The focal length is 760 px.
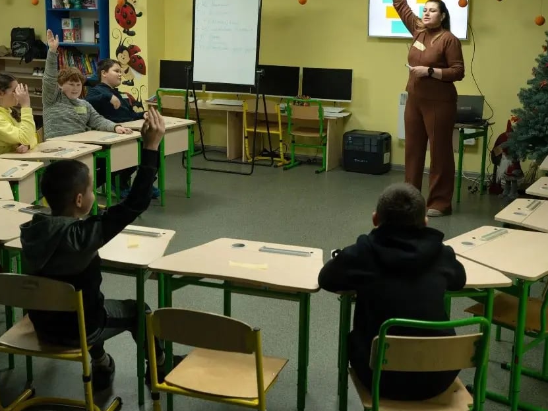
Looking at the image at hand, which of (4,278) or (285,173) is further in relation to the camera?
(285,173)

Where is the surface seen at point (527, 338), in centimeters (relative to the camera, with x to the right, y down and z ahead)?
(135, 71, 398)

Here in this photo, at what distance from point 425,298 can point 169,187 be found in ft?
16.8

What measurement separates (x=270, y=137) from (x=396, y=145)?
1.46 metres

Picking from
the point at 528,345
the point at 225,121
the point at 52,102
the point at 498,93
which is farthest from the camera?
the point at 225,121

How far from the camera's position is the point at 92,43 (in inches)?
364

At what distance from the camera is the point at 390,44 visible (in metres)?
8.07

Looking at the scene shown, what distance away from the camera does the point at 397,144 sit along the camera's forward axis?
8.26m

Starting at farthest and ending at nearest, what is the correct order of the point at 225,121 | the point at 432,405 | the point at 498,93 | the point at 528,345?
the point at 225,121
the point at 498,93
the point at 528,345
the point at 432,405

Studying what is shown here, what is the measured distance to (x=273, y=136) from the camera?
29.2ft

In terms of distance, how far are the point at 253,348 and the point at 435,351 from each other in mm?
553

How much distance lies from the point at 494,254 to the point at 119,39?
6.81 metres

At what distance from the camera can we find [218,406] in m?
3.10

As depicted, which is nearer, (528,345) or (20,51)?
(528,345)

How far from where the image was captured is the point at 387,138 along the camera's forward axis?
8.06 metres

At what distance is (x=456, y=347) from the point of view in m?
2.29

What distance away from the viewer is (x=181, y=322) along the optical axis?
7.78 ft

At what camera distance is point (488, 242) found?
3376 millimetres

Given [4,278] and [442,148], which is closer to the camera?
[4,278]

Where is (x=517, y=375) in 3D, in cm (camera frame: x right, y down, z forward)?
(98, 68, 300)

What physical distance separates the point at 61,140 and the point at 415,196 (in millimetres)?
3818

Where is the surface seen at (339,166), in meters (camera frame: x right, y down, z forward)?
(0.73, -0.44, 8.47)

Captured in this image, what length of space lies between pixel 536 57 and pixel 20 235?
588 centimetres
